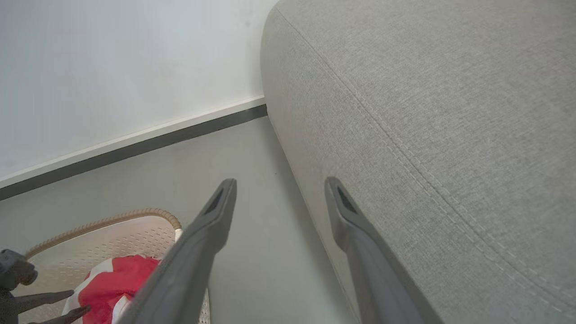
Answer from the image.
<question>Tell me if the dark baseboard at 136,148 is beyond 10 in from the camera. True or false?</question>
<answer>True</answer>
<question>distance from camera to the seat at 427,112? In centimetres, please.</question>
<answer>Roughly 15.4 cm from the viewpoint.</answer>
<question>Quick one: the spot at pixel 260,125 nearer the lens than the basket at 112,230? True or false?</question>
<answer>False</answer>
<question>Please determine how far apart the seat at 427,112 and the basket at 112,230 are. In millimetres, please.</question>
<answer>Estimated: 476 mm.</answer>
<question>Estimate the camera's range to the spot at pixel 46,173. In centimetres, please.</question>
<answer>About 55.9 cm from the camera.</answer>
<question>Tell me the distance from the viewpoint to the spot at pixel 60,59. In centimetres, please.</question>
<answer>The spot at pixel 60,59 sits about 40.4 cm away.</answer>
